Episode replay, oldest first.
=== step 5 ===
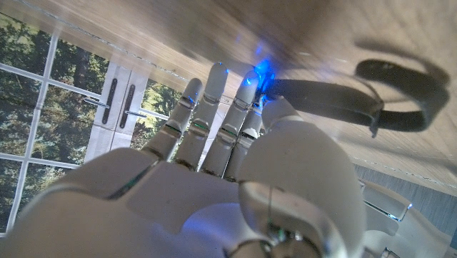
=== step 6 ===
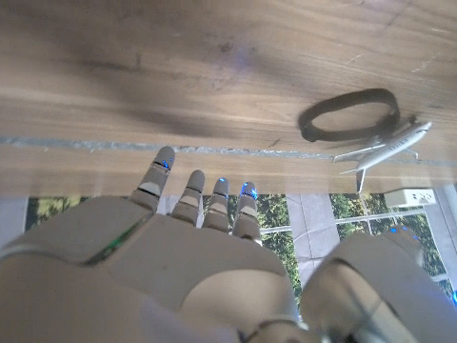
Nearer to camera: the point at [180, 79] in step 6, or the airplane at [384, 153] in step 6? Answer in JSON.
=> {"estimate": "point at [180, 79] in step 6"}
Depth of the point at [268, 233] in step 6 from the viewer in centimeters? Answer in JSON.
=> {"estimate_cm": 52.4}
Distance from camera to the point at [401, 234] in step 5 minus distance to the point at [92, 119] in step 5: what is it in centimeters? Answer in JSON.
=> {"estimate_cm": -25.7}
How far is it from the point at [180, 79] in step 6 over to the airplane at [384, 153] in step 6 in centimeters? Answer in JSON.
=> {"estimate_cm": 25.7}
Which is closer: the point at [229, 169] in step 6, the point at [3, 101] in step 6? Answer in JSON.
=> {"estimate": "point at [3, 101] in step 6"}
